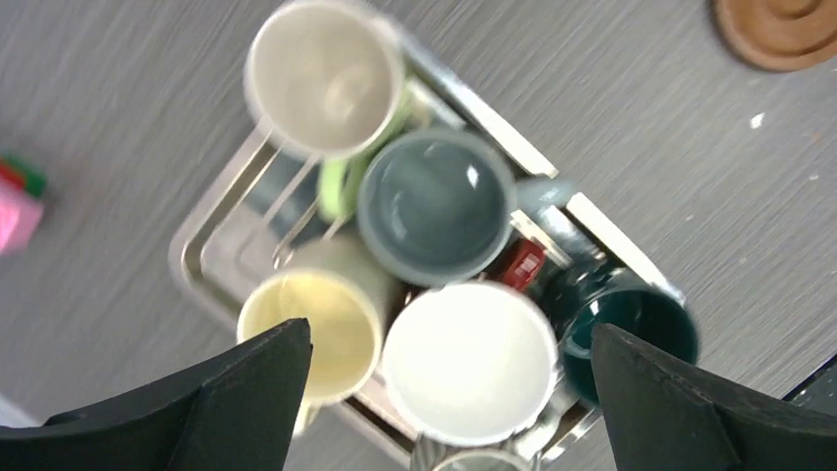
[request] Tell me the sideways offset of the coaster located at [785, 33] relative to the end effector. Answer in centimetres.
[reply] right: 22.8 cm
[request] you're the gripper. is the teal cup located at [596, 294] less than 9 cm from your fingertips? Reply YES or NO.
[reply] NO
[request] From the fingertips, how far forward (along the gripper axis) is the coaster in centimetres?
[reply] 25.1 cm
